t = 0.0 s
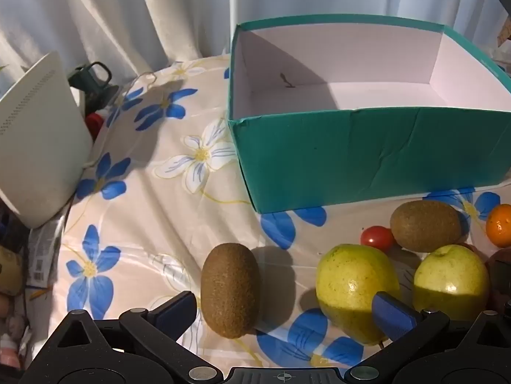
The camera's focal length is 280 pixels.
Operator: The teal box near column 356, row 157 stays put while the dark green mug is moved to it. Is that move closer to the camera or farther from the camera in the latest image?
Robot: closer
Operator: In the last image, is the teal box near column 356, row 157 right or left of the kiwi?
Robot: right
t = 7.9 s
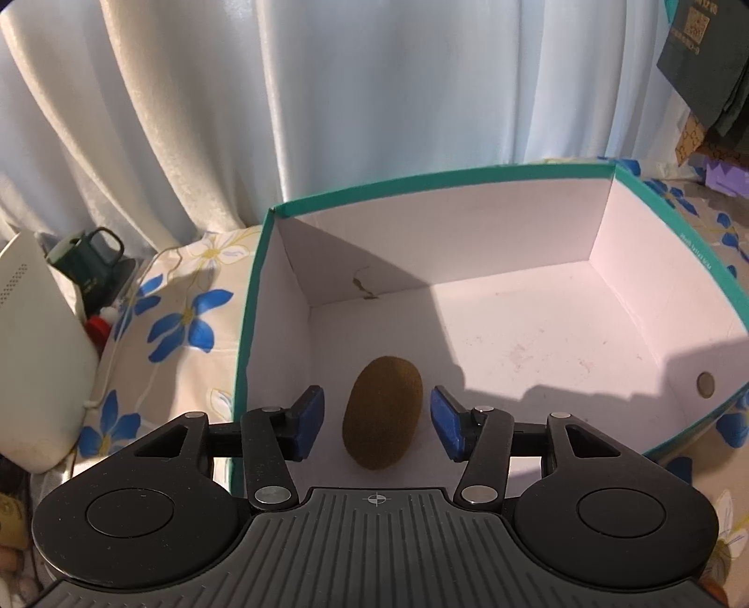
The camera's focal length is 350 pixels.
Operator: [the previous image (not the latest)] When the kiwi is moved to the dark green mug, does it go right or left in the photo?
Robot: left
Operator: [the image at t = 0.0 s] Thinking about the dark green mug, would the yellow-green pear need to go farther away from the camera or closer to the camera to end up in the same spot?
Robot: farther
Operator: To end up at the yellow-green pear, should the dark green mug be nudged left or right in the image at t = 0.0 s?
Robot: right
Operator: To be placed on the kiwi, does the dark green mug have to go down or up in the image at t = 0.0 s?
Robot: down
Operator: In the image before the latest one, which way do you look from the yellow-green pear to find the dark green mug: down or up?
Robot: up
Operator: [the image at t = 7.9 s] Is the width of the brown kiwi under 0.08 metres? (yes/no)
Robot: yes
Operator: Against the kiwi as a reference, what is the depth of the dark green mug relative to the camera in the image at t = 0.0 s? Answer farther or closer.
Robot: farther
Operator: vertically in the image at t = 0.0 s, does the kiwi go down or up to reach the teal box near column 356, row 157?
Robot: up
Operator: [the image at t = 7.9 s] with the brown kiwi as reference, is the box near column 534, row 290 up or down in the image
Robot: up
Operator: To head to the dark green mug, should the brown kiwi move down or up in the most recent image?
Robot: up
